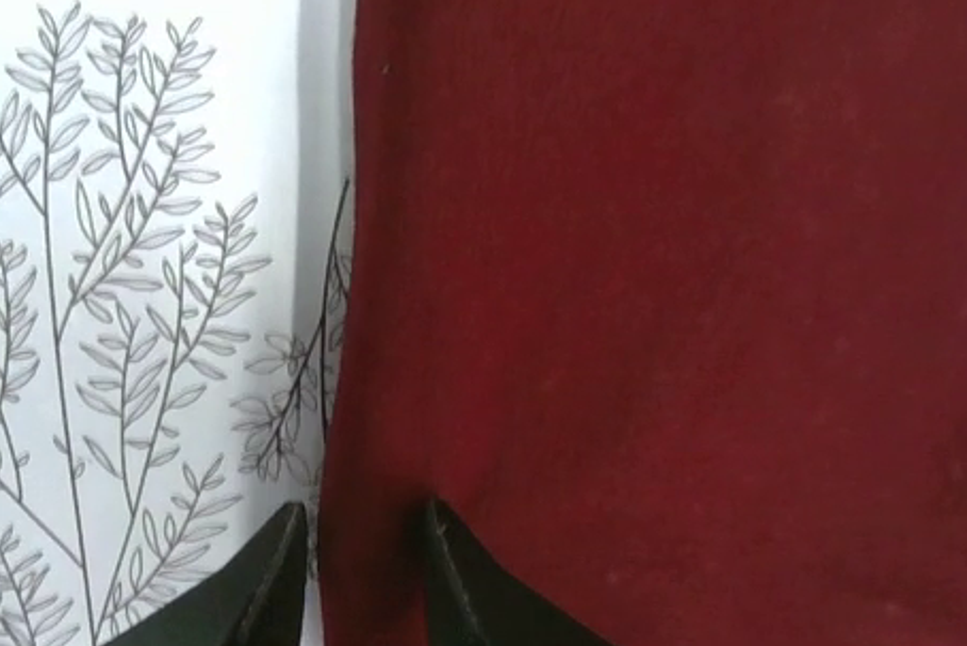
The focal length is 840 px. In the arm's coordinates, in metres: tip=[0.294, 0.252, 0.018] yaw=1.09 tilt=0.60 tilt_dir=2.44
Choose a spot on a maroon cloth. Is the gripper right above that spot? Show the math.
Maroon cloth: pixel (701, 293)
Going straight down, the gripper lands at: (361, 518)
Offset right in the picture ≈ 0.058 m
Offset up in the picture ≈ 0.039 m
Picture right, in the arm's axes = (cos(yaw), sin(yaw)) = (cos(1.09), sin(1.09)) = (0.462, 0.887)
Picture up, in the arm's axes = (-sin(yaw), cos(yaw)) = (-0.887, 0.462)
Move = offset right × picture right + offset up × picture up = 0.058 × (0.462, 0.887) + 0.039 × (-0.887, 0.462) = (-0.008, 0.069) m
Goal = tip + move = (0.294, 0.252) + (-0.008, 0.069) = (0.286, 0.321) m
Length of the move = √((-0.008)² + 0.069²) = 0.069 m
Lined up (within 0.02 m)? 0.069 ≥ 0.02, so no
